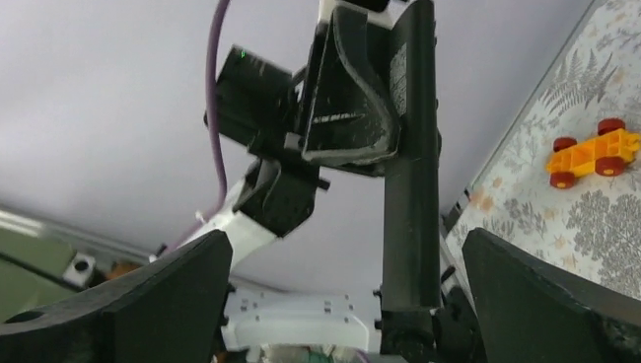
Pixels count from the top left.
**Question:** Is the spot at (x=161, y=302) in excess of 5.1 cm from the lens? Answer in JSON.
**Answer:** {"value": true}

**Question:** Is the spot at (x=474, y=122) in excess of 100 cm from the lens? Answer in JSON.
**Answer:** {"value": false}

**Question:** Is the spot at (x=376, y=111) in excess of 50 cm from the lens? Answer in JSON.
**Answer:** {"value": false}

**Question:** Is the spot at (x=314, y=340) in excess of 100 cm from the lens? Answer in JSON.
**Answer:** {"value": false}

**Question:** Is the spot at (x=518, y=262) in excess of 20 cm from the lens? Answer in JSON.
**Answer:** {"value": false}

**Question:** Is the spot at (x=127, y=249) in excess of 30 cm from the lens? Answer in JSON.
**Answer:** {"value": true}

